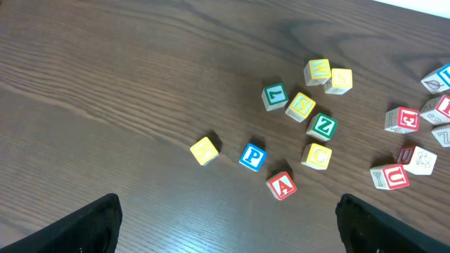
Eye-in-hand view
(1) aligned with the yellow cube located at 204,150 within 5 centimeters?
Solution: no
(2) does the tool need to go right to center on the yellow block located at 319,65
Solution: yes
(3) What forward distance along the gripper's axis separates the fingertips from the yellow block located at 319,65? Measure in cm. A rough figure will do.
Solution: approx. 28 centimeters
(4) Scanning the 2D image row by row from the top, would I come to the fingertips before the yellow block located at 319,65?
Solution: no
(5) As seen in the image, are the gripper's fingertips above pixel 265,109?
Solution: no
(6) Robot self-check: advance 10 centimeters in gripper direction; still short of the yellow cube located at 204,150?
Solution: yes
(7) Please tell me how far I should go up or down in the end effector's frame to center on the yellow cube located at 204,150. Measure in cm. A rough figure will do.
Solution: 10 centimeters down
